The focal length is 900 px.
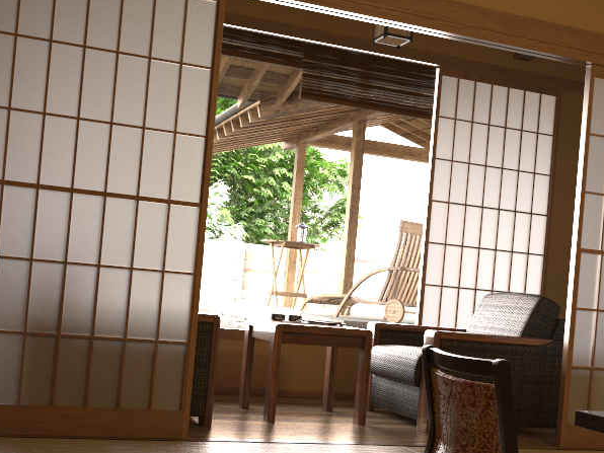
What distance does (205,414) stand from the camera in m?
4.16

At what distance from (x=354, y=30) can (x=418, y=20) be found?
5.79ft

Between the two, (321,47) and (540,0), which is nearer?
(540,0)

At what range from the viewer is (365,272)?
41.1ft

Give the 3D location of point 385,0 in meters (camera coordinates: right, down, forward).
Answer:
(0.38, -1.02, 4.15)

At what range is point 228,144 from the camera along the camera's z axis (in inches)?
394

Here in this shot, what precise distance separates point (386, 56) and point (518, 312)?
2.01 m

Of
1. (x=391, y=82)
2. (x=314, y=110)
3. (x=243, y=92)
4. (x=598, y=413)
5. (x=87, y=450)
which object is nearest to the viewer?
(x=598, y=413)

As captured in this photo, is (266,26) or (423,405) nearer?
(423,405)

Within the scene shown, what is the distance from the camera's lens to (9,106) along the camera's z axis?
3628 millimetres

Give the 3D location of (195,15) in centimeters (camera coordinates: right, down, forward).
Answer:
(-84, -166, 723)

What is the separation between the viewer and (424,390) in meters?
4.61

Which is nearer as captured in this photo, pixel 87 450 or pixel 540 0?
pixel 87 450

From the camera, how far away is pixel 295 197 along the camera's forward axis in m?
10.6

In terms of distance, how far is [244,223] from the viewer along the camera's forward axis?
18.8 m

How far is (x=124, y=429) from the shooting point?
371cm

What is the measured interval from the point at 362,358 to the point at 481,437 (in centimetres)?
249

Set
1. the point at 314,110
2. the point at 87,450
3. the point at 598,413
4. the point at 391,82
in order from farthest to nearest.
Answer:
the point at 314,110 → the point at 391,82 → the point at 87,450 → the point at 598,413

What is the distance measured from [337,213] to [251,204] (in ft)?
9.36

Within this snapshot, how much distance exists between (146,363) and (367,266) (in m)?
6.53

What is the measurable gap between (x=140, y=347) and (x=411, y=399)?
7.77 ft

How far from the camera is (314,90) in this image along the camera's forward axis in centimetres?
592

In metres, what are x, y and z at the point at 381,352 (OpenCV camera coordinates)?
(0.46, 0.72, 5.10)
